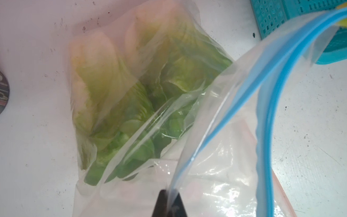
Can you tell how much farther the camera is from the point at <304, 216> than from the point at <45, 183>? ~0.041 m
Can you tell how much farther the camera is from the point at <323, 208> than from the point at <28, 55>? ~0.041 m
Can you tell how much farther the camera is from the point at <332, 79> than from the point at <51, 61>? ~0.049 m
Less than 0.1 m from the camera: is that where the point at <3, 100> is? No
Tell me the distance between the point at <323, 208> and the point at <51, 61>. ~0.494 m
